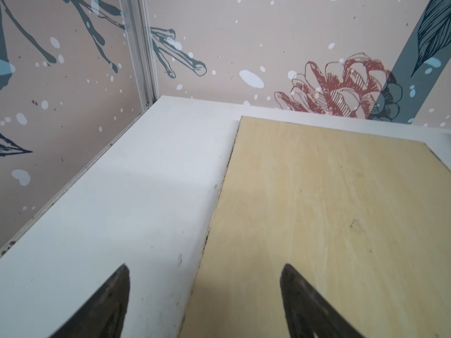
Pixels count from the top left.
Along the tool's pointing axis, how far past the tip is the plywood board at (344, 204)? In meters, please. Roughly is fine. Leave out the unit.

0.12

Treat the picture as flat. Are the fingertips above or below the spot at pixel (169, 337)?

above

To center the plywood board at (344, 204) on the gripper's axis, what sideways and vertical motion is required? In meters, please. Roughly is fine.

0.16 right, 0.05 down

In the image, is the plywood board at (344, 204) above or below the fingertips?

above

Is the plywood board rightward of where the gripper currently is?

yes

